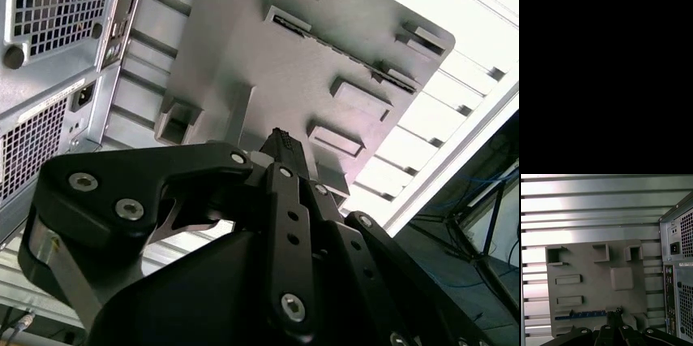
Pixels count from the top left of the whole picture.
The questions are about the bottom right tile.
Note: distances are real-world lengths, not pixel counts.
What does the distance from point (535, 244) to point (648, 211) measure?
0.274 m

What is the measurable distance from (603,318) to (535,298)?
161 millimetres

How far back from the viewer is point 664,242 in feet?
1.058

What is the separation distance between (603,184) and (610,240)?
0.136 meters

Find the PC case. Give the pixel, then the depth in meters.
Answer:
(691,282), 0.222 meters

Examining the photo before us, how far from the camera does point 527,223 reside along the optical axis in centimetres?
32.7

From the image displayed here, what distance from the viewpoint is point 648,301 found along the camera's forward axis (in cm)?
32.7

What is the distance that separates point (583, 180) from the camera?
33.4 centimetres

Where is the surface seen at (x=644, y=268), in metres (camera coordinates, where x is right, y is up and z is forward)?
(0.088, -0.020, 0.331)

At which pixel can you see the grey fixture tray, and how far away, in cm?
(595, 284), 31.7 cm

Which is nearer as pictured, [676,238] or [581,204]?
[676,238]

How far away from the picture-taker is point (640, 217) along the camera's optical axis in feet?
1.098

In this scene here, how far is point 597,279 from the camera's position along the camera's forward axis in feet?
1.041

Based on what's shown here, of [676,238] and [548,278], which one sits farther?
[548,278]

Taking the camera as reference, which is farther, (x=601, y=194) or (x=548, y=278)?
(x=601, y=194)

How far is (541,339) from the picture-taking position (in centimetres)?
31.3

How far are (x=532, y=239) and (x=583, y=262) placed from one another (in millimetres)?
130

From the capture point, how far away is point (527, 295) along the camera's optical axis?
31.8 cm

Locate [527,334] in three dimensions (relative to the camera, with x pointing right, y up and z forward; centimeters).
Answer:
(-18.2, -16.9, 31.5)

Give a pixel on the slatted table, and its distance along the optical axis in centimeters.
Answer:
(581,220), 33.0 centimeters
